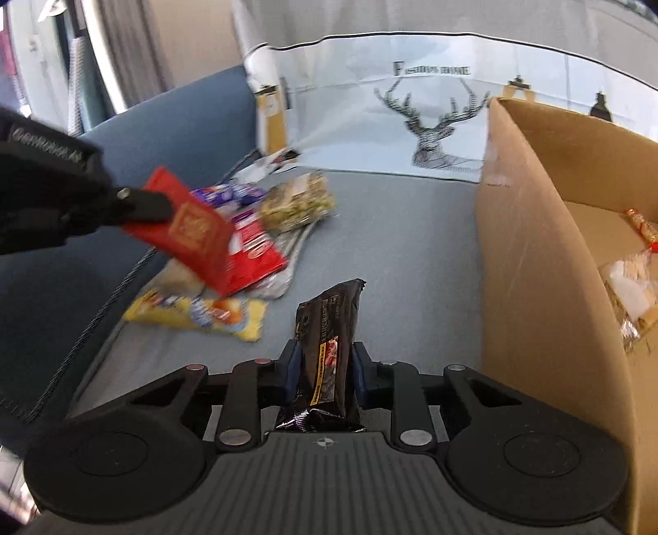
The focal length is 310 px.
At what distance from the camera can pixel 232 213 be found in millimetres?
335

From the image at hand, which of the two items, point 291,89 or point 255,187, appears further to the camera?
point 291,89

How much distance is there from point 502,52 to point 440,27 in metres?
0.113

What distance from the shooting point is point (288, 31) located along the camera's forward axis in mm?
429

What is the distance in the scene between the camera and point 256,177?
439 mm

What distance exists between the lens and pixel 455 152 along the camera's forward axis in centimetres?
42.1

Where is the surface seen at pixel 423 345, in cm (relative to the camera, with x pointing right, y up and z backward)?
(6.9, -4.9, -20.9)

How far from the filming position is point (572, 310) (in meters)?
0.076

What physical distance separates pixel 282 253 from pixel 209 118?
0.746ft

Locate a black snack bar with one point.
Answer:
(329, 329)

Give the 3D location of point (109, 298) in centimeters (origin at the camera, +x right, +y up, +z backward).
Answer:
(-20.3, -2.1, -23.5)

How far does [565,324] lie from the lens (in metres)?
0.080

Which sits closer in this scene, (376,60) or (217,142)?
(217,142)

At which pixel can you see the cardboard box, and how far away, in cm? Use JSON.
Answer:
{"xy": [534, 247], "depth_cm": 11.7}

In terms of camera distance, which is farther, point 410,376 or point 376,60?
point 376,60

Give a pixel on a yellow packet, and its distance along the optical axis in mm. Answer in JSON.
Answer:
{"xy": [197, 314], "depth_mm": 227}

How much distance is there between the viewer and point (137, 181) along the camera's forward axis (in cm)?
25.4

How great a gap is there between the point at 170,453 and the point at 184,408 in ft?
0.060

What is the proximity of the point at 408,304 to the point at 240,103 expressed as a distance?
14.85 inches

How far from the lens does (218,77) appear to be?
407mm
